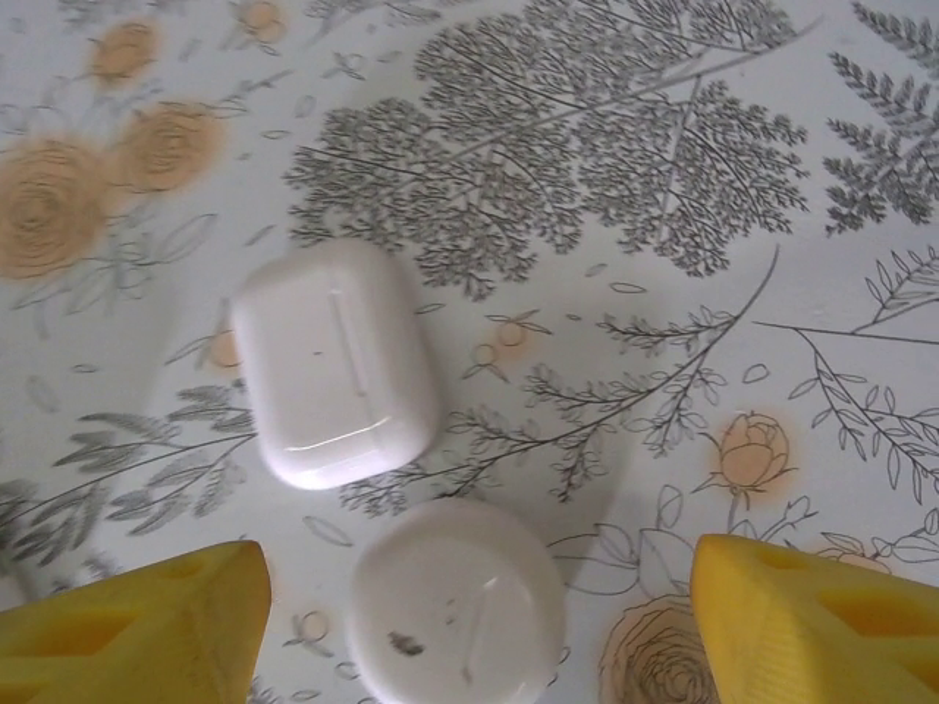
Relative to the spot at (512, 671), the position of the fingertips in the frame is higher.
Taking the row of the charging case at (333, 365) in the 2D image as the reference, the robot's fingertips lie below it.
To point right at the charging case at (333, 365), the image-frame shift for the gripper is up.
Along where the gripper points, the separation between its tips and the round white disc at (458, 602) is 0.017 m.
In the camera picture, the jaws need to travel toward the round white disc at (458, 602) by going down.
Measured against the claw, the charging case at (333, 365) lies left.
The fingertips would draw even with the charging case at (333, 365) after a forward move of 0.049 m.
